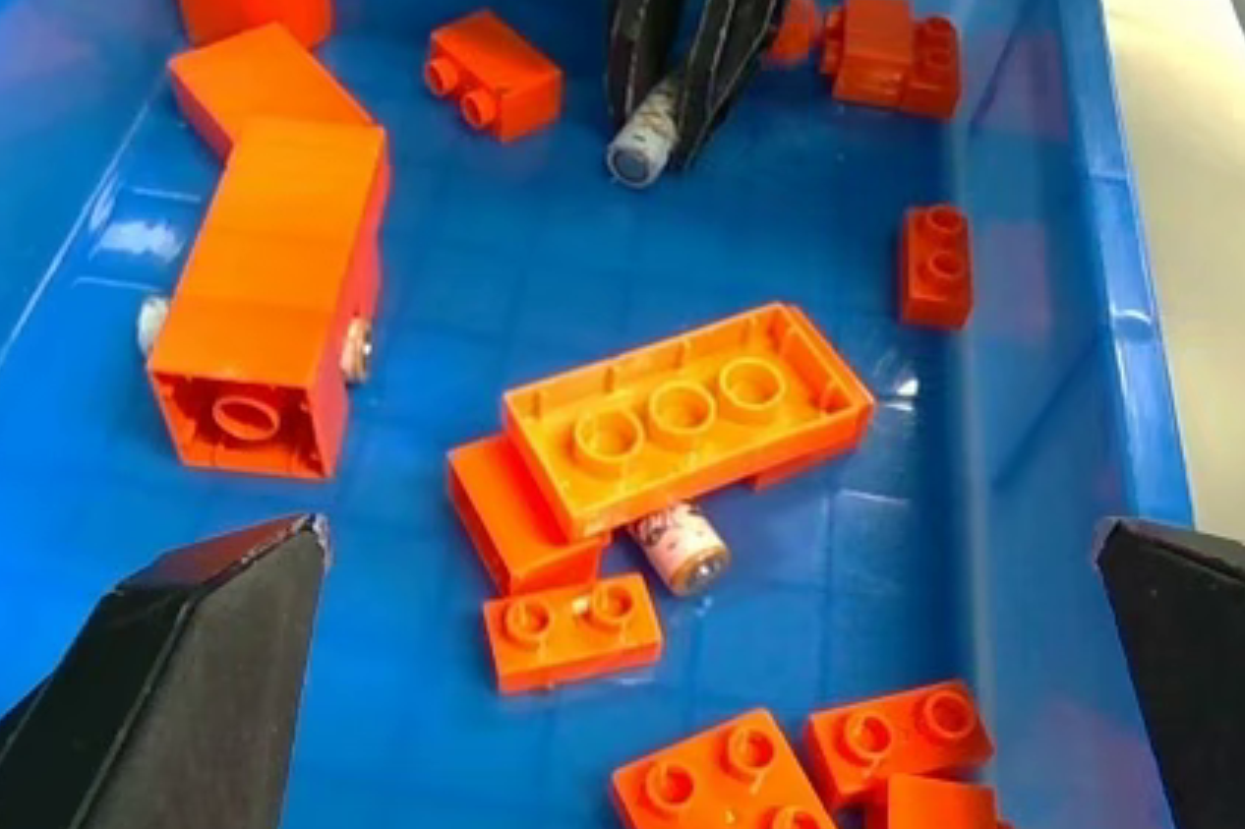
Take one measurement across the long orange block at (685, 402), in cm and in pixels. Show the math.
True size ≈ 3.0 cm
Opposite edges: (665, 341), (714, 487)
Size in pixels = √((714 - 665)² + (487 - 341)²) = 154 px
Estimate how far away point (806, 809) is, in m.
0.18
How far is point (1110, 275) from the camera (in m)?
0.20
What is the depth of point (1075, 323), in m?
0.20
